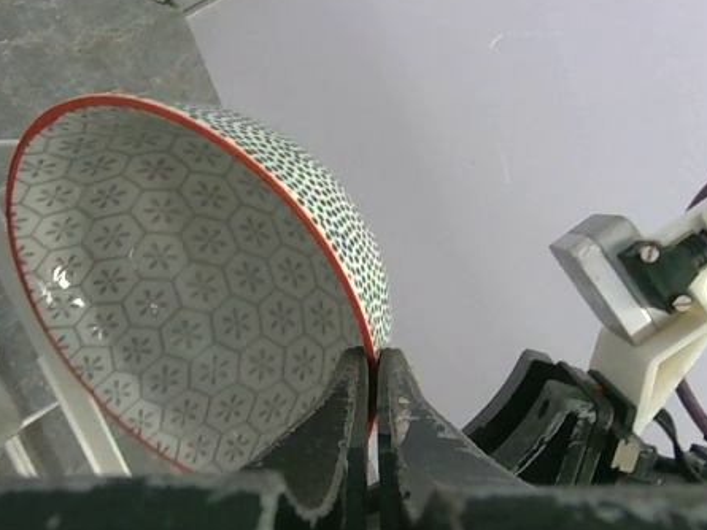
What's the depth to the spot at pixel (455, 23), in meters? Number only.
0.567
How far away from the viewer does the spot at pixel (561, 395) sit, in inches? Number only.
7.5
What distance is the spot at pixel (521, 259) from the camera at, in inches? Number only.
23.3
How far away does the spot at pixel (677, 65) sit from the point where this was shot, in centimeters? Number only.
52.7
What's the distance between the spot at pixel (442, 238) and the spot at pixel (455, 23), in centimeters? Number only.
20.0
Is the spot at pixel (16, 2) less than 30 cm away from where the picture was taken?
nope
